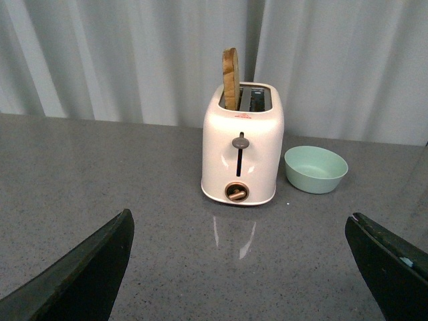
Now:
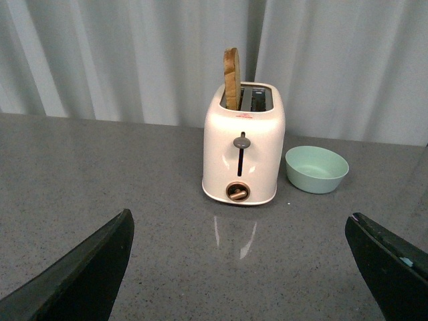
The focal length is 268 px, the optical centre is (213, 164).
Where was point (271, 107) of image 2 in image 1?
[270, 107]
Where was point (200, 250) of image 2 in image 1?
[199, 250]
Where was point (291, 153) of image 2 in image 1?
[290, 153]
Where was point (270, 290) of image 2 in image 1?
[269, 290]
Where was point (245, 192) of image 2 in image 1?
[244, 193]
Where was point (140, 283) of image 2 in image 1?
[138, 283]
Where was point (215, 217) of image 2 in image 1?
[214, 217]
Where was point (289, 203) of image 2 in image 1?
[288, 203]
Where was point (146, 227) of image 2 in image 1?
[145, 228]
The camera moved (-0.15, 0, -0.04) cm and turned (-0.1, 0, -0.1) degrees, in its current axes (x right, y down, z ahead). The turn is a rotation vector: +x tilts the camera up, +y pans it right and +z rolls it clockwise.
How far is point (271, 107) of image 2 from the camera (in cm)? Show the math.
Same point in image 1: (270, 107)
Lens distortion: small
Corrected for the turn = (270, 107) rotated by (0.1, 0, 0.1) degrees = (270, 107)
Shift in x = 270 - 271 = -1 px, too small to triangulate
Depth by eye: about 42.9 cm
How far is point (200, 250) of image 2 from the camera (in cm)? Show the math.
Same point in image 1: (199, 250)
Lens distortion: small
Corrected for the turn = (199, 250) rotated by (0.1, 0, 0.1) degrees = (199, 249)
Shift in x = 199 - 200 = -1 px, too small to triangulate
Depth by eye: about 38.4 cm
